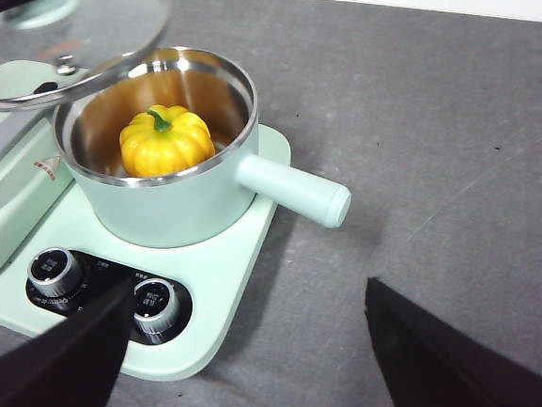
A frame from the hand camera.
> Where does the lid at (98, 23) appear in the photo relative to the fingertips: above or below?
In the photo, the lid at (98, 23) is above the fingertips.
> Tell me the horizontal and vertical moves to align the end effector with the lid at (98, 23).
Move 10.8 centimetres to the left and 7.4 centimetres up.
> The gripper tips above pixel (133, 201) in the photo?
No.
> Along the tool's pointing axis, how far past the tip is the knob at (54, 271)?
Estimated 16.5 centimetres.
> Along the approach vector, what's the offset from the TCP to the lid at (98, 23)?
22.2 centimetres or so.
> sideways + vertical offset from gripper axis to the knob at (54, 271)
The alignment correction needed for the knob at (54, 271) in the gripper's own frame is 14.2 centimetres to the left and 9.4 centimetres down.
